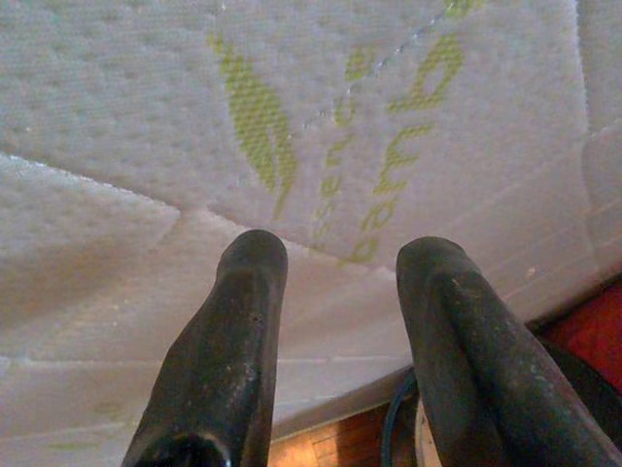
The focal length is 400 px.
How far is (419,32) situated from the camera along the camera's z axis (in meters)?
0.101

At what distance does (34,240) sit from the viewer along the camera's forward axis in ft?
0.362

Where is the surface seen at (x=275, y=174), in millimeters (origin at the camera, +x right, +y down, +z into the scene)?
(-12, -18, 123)

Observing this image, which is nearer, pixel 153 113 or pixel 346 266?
pixel 153 113

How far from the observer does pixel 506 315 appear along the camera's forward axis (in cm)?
6.6

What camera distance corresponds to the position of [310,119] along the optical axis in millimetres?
111

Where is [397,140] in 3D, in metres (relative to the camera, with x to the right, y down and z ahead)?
(0.028, -0.030, 0.129)

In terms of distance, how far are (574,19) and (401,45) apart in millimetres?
53

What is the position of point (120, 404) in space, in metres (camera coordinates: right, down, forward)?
(-0.114, 0.102, 0.229)

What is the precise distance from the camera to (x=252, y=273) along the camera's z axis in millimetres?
80

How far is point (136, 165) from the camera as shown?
4.06 inches

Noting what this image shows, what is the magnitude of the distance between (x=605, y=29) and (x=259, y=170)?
0.115 metres

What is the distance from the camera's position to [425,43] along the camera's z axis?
0.342 feet

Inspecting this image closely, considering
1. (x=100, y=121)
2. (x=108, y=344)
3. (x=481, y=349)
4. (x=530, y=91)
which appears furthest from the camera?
(x=108, y=344)

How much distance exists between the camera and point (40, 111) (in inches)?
3.35

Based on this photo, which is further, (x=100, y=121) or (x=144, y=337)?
(x=144, y=337)

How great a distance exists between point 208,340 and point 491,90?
115mm

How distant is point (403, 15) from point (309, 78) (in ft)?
0.090

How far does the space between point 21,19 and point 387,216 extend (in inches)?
5.00

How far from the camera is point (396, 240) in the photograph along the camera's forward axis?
17.9 centimetres

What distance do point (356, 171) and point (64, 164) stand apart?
8.5cm

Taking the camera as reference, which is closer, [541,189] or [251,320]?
[251,320]

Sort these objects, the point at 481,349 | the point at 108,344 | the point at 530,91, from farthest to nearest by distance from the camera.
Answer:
the point at 108,344, the point at 530,91, the point at 481,349
